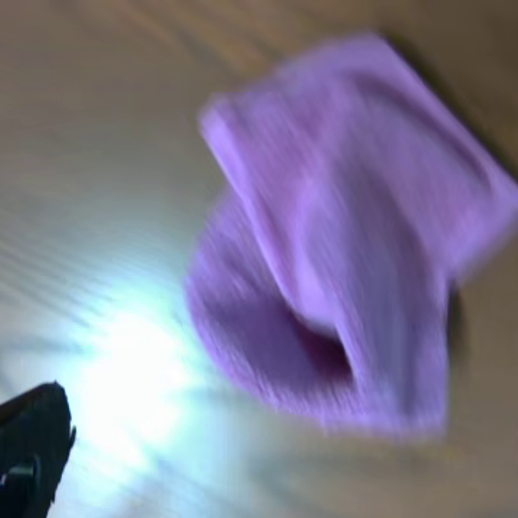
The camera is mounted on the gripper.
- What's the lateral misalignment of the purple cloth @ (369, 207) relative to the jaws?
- 0.039 meters right
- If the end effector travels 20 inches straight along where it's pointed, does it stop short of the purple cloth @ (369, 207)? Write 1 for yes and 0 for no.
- 0
